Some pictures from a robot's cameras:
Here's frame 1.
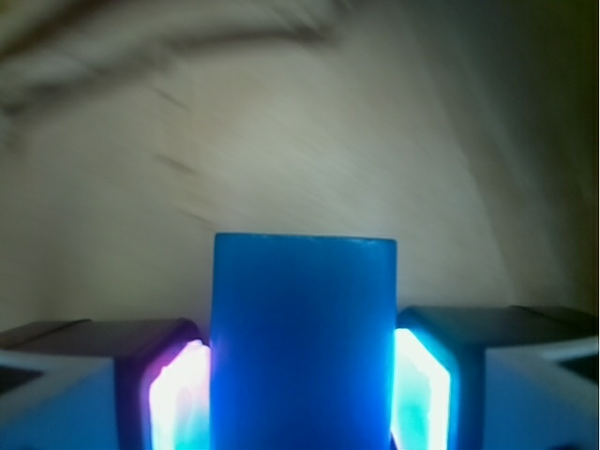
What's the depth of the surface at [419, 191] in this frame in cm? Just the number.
7.8
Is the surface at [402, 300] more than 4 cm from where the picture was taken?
Yes.
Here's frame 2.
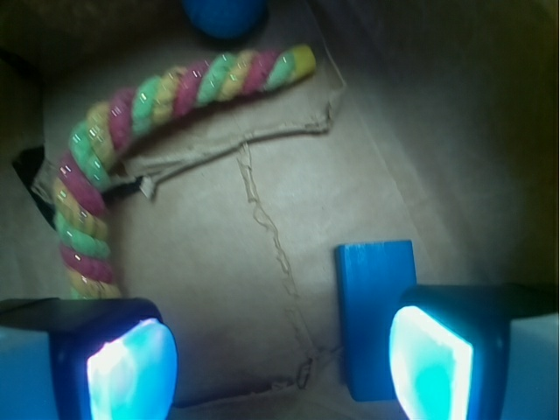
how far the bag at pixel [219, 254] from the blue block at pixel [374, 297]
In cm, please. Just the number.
7.0
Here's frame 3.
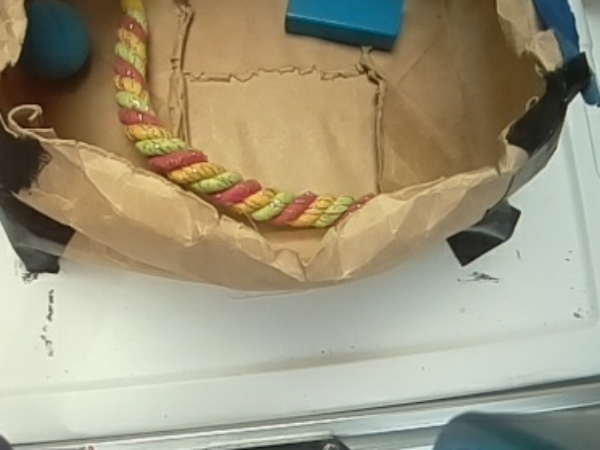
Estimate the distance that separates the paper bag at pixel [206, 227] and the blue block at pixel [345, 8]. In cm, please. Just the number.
18.9
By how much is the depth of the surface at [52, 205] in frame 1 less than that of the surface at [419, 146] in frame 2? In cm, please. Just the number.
5.1
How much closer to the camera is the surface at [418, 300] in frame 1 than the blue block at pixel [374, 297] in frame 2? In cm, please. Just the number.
3.6
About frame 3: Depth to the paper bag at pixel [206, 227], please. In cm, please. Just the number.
16.6
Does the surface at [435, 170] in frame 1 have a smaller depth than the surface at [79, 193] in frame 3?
Yes.
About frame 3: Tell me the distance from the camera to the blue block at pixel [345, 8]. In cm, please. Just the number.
30.4
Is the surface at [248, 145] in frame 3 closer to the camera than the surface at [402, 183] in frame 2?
No.
